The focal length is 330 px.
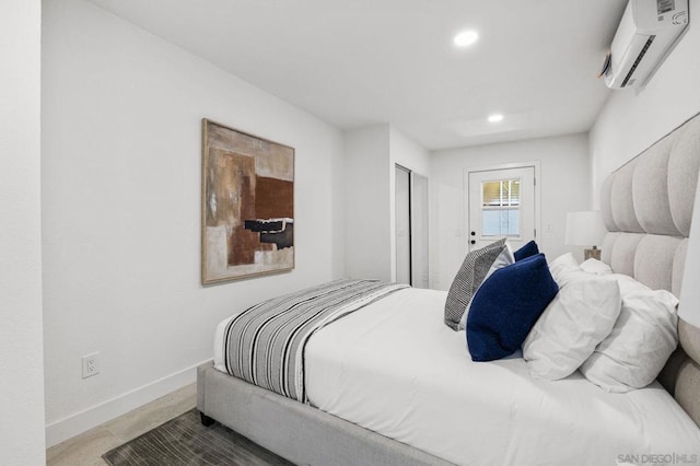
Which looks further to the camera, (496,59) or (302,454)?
(496,59)

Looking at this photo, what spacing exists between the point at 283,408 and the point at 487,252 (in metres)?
1.28

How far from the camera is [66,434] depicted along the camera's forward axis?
1.77 metres

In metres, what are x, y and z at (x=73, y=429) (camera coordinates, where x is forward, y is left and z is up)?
(1.80, 1.51, -1.08)

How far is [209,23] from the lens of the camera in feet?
6.87

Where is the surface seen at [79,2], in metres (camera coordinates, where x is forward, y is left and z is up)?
(1.84, 1.52, 1.29)

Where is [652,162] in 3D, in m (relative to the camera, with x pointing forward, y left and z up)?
(1.56, -1.43, 0.33)

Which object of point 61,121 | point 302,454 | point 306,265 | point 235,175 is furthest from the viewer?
point 306,265

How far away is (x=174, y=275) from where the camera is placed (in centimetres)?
232

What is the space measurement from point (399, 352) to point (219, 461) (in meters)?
1.04

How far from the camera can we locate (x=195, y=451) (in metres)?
1.66

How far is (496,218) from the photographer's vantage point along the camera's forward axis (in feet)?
16.3

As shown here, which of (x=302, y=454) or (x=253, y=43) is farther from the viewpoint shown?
(x=253, y=43)

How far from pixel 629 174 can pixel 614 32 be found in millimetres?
963

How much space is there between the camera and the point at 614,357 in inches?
43.8

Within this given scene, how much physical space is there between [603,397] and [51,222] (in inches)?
100

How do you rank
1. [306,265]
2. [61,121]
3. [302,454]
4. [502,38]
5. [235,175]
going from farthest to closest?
[306,265], [235,175], [502,38], [61,121], [302,454]

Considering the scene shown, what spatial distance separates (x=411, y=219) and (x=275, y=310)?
3.59m

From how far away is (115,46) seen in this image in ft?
6.58

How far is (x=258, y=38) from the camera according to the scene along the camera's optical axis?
2262mm

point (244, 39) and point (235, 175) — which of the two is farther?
point (235, 175)

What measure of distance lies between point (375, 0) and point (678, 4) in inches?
55.2

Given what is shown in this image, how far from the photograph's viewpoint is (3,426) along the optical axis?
1.10m
